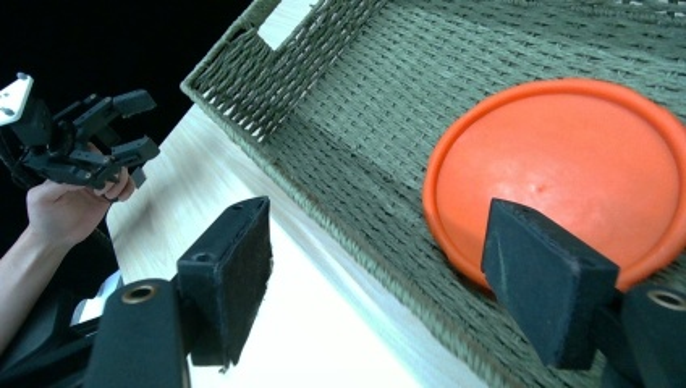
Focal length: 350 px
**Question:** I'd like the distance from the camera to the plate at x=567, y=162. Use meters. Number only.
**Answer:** 0.218

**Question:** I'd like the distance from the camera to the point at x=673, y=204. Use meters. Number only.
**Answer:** 0.182

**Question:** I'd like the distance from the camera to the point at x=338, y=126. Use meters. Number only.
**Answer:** 0.365

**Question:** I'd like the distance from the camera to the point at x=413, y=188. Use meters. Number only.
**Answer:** 0.288

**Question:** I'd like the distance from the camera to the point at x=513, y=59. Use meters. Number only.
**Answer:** 0.291

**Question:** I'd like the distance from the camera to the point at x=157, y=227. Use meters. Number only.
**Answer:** 0.480

